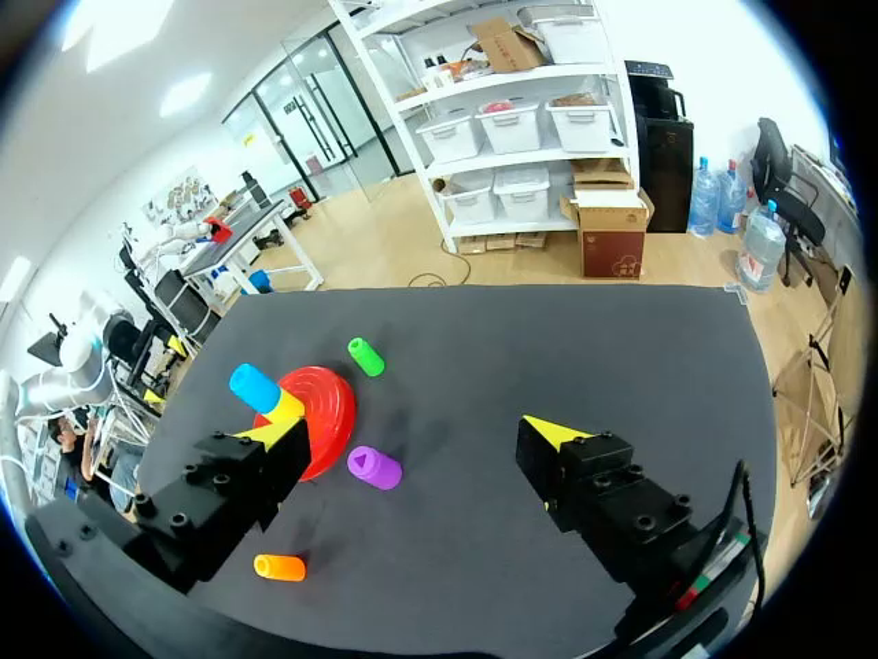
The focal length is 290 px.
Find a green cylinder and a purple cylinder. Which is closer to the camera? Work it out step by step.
Green cylinder: pixel (361, 350), depth ≈ 35.2 cm
Purple cylinder: pixel (371, 466), depth ≈ 23.8 cm
Comparison: 23.8 < 35.2
Answer: purple cylinder
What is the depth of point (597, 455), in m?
0.06
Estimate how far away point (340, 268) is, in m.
2.23
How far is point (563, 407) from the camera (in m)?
0.26
